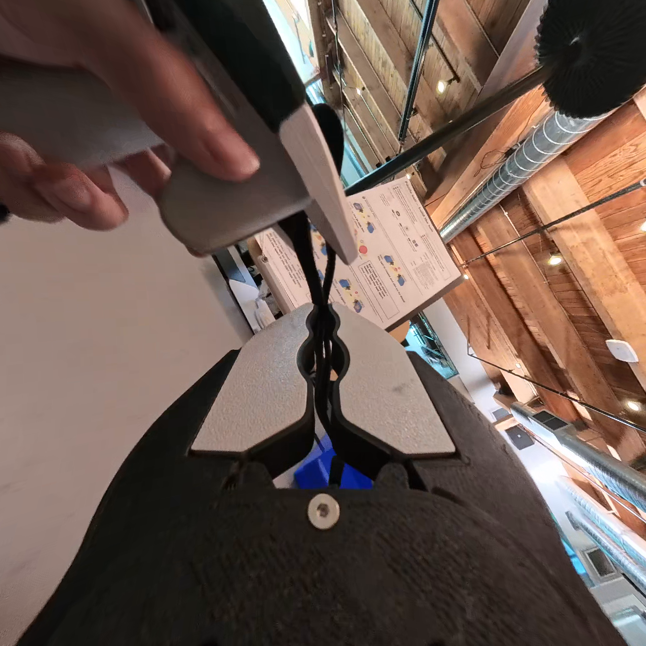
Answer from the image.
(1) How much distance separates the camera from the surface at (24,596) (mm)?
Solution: 132 mm
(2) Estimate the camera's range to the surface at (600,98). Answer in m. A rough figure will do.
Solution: 0.85 m
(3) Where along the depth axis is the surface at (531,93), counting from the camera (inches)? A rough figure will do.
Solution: 84 in
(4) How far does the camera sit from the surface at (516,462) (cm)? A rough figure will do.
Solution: 6 cm
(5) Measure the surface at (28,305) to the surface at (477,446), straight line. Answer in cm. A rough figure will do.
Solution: 29 cm
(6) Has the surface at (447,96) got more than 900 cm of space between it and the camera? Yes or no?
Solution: No
